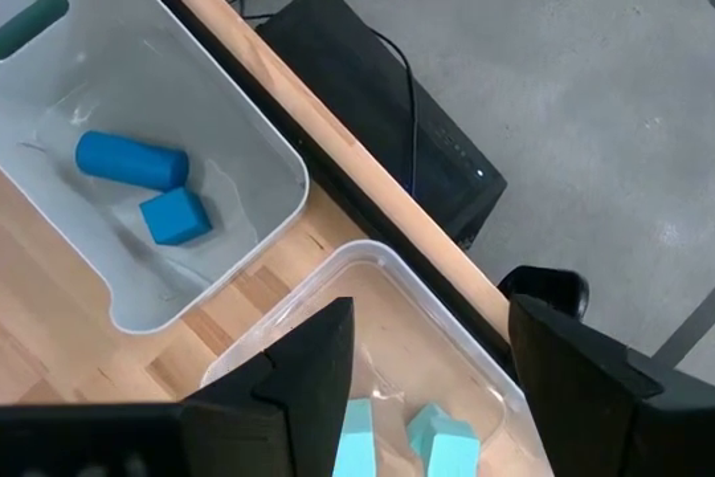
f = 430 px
The width across the blue block at pixel (115,158) works out to 29 millimeters.
The z-distance from the camera to the blue block at pixel (115,158) is 286 millimeters.
